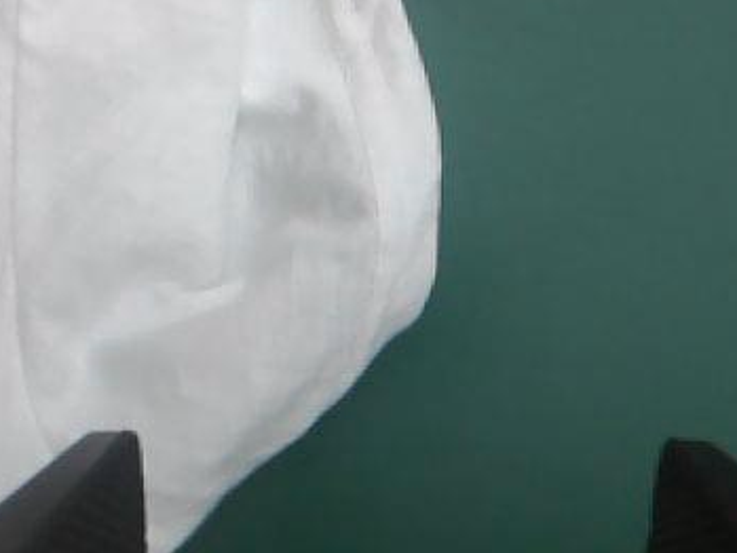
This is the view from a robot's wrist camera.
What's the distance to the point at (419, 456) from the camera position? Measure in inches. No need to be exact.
10 inches
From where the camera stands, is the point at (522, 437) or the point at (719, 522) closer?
The point at (719, 522)
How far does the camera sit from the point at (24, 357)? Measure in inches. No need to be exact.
9 inches
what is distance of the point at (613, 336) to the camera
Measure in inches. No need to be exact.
10 inches
